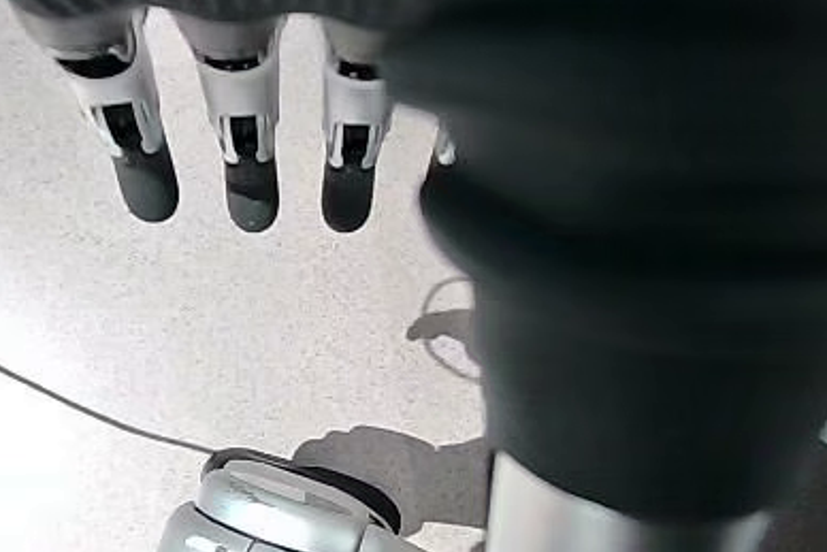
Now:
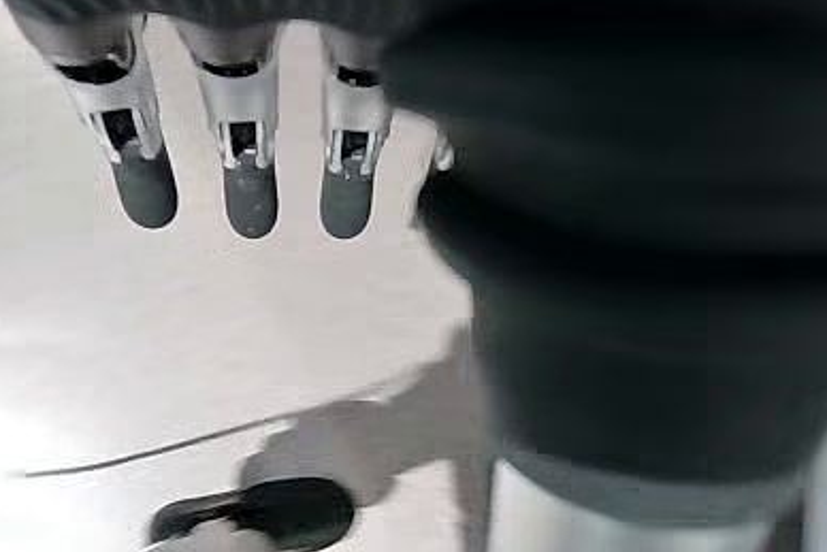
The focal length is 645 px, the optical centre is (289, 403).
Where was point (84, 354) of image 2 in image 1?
[216, 290]
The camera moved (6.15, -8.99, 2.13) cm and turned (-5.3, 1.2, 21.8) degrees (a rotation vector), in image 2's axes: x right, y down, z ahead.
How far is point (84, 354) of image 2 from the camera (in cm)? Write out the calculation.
In image 1: (216, 290)
Lens distortion: small
Without the rotation = (216, 290) rotated by (5.3, -1.2, -21.8) degrees = (152, 267)
Parallax in y = 267 − 354 = -87 px
Pixels from centre = 267 − 403 = -136 px
Depth = (focal length × move down − pixels from centre × move ahead) / parallax = (645 × (-8.99) − (-136) × 2.13) / (-87) = (-5798.55 − (-289.68)) / (-87) = -5508.87 / (-87) = 63.3 cm
